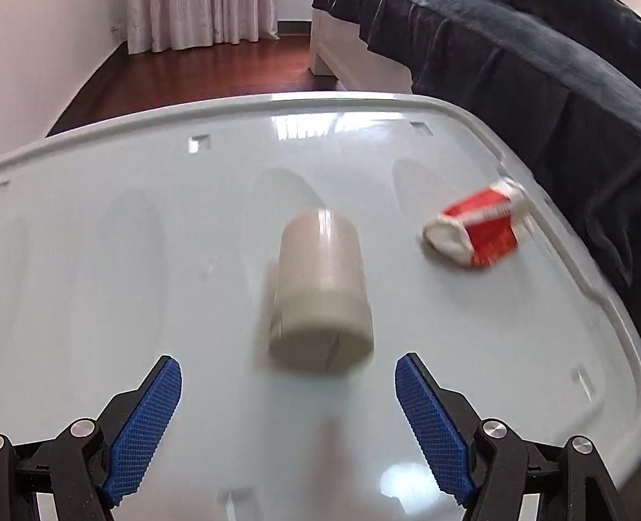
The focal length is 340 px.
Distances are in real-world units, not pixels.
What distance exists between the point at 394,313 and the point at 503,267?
10.1 centimetres

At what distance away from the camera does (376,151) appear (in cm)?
29.4

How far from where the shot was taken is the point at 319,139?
297mm

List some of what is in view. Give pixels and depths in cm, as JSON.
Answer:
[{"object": "matt cream plastic bottle", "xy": [321, 297], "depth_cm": 14.4}, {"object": "crumpled red-and-white wrapper", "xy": [476, 236], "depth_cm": 21.3}, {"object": "table", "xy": [77, 303], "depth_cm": 17.0}]

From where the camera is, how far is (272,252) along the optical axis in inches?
8.29

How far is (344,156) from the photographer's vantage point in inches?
11.18

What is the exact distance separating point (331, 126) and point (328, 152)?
0.046m

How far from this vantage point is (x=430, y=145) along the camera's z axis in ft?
1.028

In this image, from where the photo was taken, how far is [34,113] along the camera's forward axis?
67.6cm

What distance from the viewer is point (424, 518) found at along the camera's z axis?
121mm

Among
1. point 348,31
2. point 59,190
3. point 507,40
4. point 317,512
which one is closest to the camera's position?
point 317,512

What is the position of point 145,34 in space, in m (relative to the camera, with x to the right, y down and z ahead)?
(-0.877, -1.209, 1.320)

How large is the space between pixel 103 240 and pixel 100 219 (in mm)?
24

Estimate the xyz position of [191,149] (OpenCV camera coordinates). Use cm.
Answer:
(-11.0, -9.8, 27.2)

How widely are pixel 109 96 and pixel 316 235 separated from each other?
4.972 ft

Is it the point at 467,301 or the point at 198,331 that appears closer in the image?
the point at 198,331

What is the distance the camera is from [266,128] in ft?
0.983

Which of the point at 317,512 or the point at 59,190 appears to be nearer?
the point at 317,512
